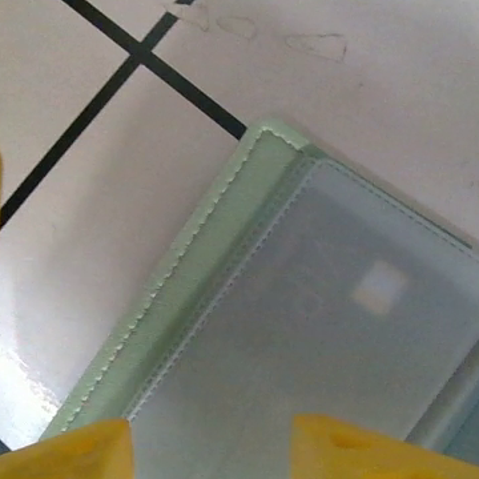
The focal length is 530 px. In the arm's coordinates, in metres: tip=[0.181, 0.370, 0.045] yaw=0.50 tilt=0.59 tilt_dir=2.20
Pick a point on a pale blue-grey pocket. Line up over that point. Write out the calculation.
Pale blue-grey pocket: at (345, 313)
Going straight down, the gripper lands at: (218, 419)
Gap right in the picture ≈ 0.029 m
Gap up in the picture ≈ 0.023 m
Picture right, in the arm's axes = (cos(yaw), sin(yaw)) = (cos(0.50), sin(0.50)) = (0.878, 0.479)
Picture up, in the arm's axes = (-sin(yaw), cos(yaw)) = (-0.479, 0.878)
Move = gap right * picture right + gap up * picture up = 0.029 * (0.878, 0.479) + 0.023 * (-0.479, 0.878) = (0.014, 0.034) m
New position = tip + move = (0.181, 0.370) + (0.014, 0.034) = (0.195, 0.404) m
Length of the move = sqrt(0.014^2 + 0.034^2) = 0.037 m
Lined up before the move (within 0.02 m)? 0.037 >= 0.02, so no
